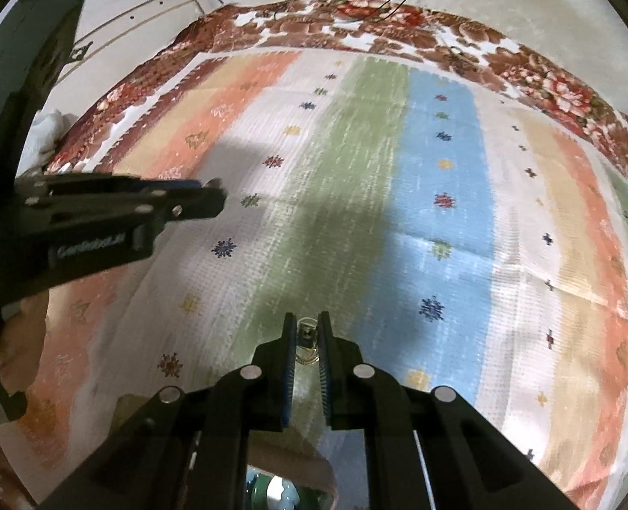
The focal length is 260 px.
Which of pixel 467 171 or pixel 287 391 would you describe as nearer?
pixel 287 391

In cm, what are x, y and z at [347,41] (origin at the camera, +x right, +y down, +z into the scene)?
(8.2, -50.5, 46.8)

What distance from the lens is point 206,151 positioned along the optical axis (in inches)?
11.97

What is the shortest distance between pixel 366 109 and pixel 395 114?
0.041 meters

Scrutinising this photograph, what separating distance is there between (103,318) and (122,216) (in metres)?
0.210

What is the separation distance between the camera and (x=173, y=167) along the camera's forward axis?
29.7 centimetres

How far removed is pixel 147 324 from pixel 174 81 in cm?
56.0

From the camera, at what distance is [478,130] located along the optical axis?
30.3 centimetres

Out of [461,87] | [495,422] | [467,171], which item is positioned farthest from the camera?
[461,87]

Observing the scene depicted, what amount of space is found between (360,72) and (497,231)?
35.8 cm

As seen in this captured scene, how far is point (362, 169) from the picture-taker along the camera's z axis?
27.2 centimetres

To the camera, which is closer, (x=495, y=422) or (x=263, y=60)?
(x=495, y=422)

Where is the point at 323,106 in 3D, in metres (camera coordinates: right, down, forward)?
(0.015, -0.210, 0.331)

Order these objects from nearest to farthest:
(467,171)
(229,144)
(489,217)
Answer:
(489,217) < (467,171) < (229,144)

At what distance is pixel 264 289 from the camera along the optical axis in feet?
0.701

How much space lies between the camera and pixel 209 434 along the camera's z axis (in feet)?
0.168

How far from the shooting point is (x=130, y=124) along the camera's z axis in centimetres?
38.0

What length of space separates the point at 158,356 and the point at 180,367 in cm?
2.5

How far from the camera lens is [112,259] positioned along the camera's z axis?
6.6 cm

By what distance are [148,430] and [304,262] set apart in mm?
184

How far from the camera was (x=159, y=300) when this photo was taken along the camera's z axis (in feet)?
0.688

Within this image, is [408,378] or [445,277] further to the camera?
[445,277]

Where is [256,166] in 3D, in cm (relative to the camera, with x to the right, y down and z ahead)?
(-6.5, -10.1, 28.3)
